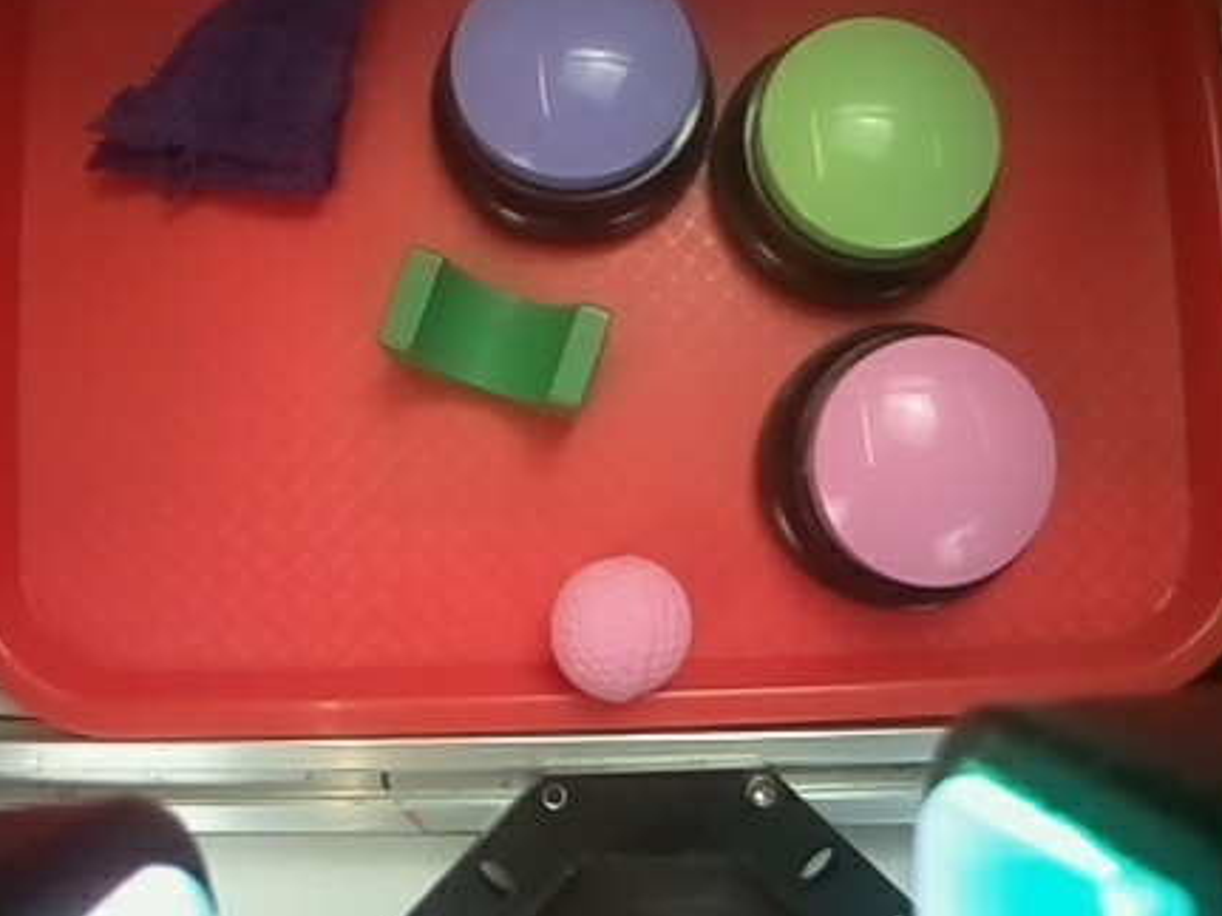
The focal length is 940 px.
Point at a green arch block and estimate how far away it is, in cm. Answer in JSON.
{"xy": [489, 333], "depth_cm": 29.1}
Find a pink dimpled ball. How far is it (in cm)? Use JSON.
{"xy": [619, 630], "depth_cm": 27.7}
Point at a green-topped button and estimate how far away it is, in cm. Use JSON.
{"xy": [871, 143], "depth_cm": 27.9}
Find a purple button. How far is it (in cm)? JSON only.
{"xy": [574, 80], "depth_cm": 27.4}
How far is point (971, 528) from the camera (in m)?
0.274
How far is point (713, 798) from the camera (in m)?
0.281
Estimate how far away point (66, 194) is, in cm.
30.3
